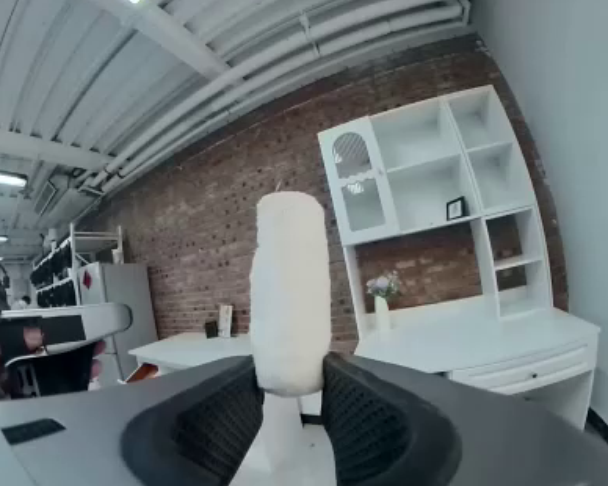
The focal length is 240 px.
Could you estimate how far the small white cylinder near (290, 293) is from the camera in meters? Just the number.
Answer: 0.10
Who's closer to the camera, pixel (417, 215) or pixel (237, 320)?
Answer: pixel (417, 215)
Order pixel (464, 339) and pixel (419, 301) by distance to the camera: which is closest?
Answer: pixel (464, 339)
